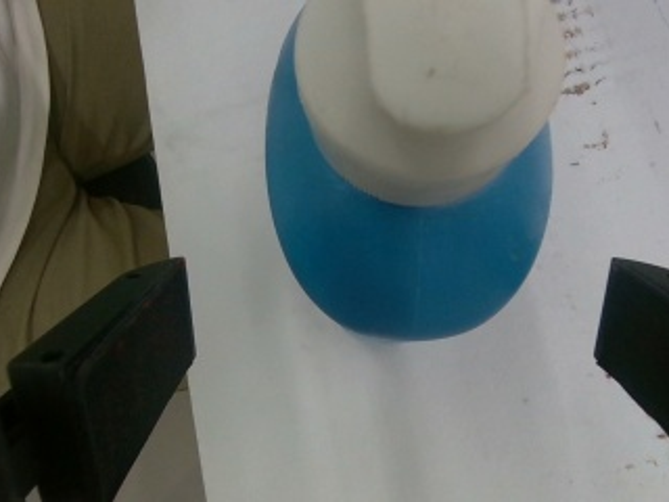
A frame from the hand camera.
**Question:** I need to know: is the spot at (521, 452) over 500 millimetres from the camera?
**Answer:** no

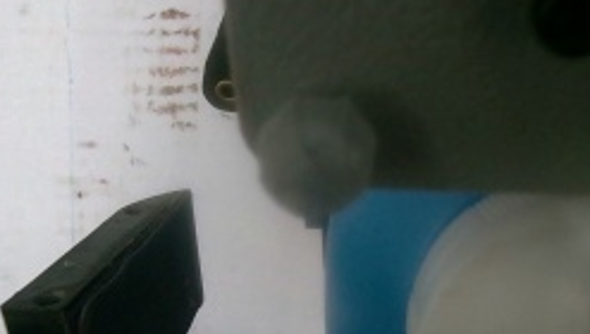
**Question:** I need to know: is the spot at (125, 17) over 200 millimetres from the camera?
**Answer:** yes

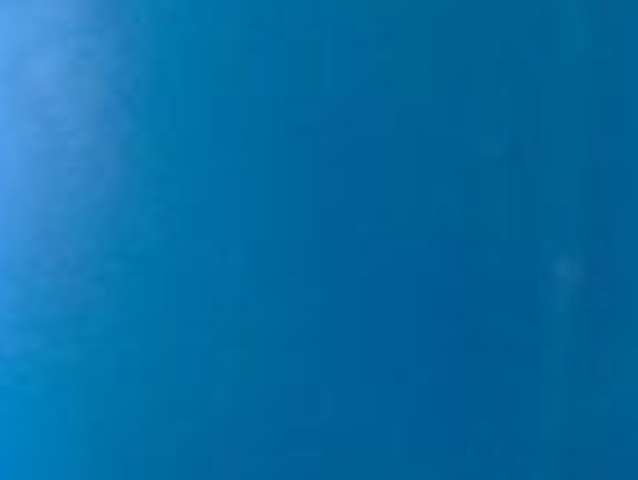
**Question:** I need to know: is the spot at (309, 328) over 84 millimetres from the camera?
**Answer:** no

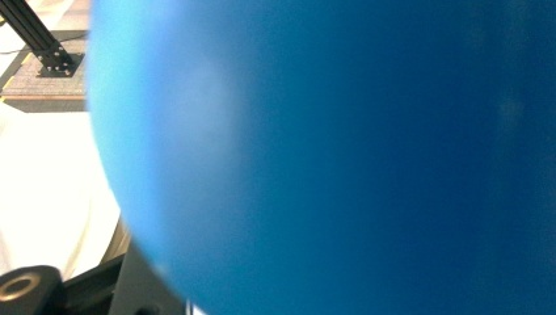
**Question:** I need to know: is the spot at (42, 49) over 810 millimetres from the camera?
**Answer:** yes

